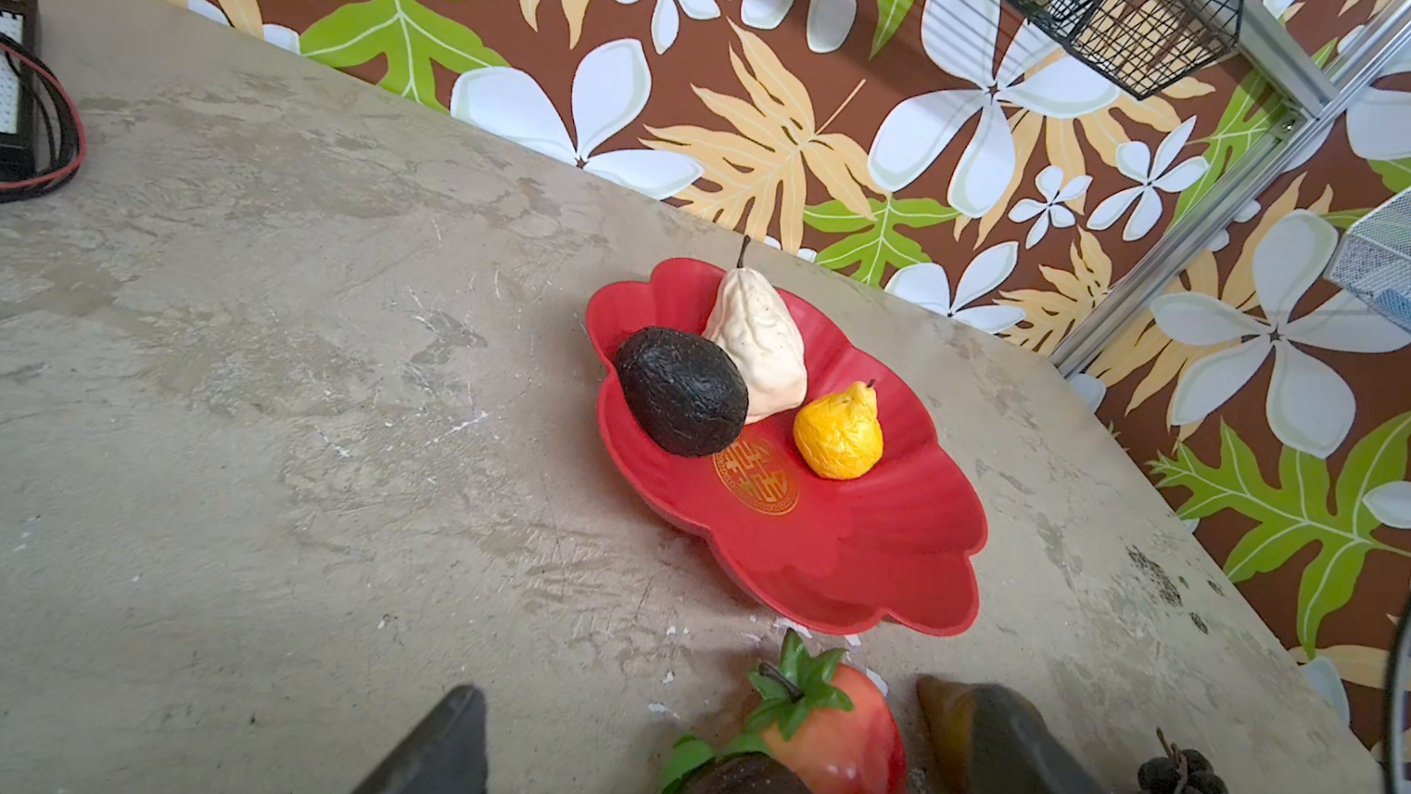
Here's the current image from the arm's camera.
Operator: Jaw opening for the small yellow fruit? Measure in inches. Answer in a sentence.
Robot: I'd put it at 2.0 inches.
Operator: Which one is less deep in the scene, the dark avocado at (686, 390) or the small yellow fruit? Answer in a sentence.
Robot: The dark avocado is closer.
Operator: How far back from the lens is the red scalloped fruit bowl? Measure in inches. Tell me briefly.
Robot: Maybe 14.4 inches.
